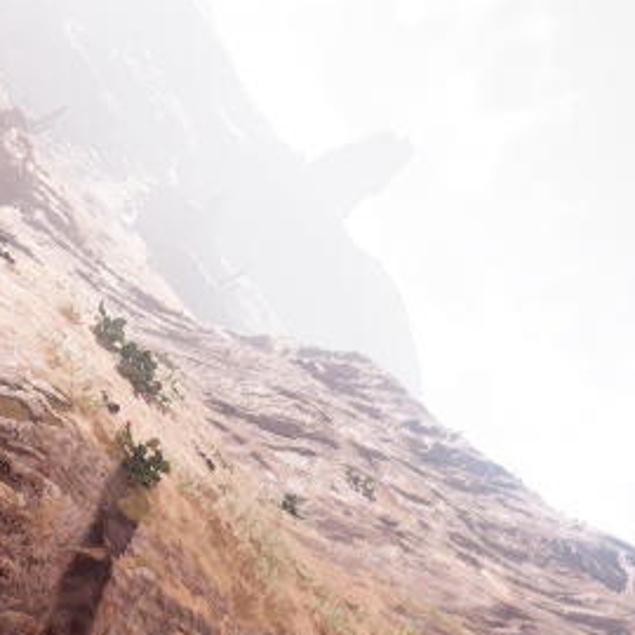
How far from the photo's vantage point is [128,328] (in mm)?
42980

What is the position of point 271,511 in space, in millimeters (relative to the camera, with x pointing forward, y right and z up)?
(15527, -1013, -3719)

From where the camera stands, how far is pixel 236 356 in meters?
49.5

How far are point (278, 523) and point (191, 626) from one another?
7129 mm

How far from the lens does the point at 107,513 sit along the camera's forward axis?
7.50 metres

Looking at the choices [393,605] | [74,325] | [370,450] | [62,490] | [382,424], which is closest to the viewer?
[62,490]

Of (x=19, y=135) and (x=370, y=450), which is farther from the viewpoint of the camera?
(x=19, y=135)

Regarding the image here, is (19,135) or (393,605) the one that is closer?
(393,605)

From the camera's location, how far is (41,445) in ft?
23.8

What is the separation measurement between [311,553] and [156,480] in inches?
272

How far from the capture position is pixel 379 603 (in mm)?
14861

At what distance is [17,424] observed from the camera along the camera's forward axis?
23.5 feet

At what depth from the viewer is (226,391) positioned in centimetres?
3141

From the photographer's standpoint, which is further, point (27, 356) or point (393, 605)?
point (393, 605)

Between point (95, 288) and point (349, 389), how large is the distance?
18.6m

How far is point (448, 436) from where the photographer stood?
168 feet

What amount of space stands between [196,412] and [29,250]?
24.3 metres

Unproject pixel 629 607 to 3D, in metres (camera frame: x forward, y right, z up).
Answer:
(33.19, 12.05, -11.15)

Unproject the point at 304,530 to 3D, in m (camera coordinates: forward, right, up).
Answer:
(15.80, -0.37, -4.12)

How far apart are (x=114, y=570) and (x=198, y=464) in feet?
17.0

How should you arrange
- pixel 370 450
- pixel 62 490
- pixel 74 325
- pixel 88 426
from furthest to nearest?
pixel 370 450, pixel 74 325, pixel 88 426, pixel 62 490

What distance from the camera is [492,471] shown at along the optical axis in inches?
1836

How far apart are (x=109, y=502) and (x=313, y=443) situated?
2306 cm
